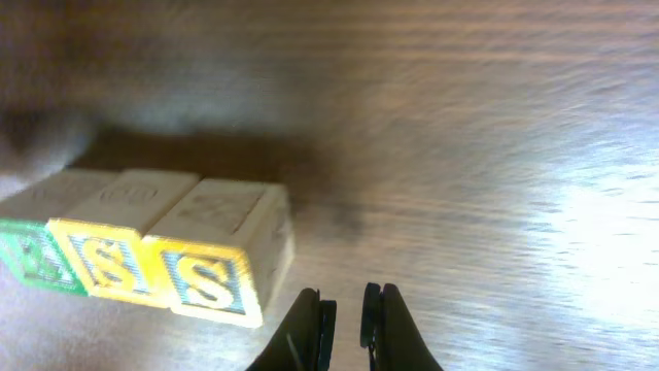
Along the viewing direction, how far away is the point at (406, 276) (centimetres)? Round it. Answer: ~11 cm
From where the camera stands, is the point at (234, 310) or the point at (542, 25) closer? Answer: The point at (542, 25)
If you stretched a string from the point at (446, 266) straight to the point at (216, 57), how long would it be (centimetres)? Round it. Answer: ~9 cm
